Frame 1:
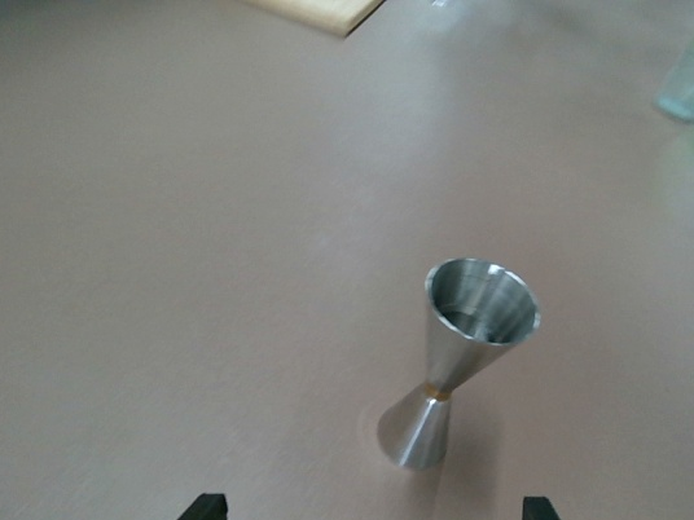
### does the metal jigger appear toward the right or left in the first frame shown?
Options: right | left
right

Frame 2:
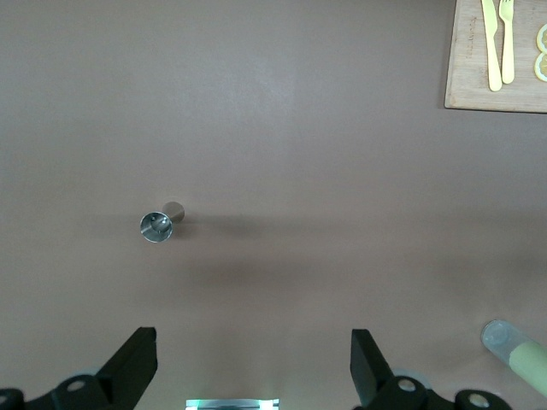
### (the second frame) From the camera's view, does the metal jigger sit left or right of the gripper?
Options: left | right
left

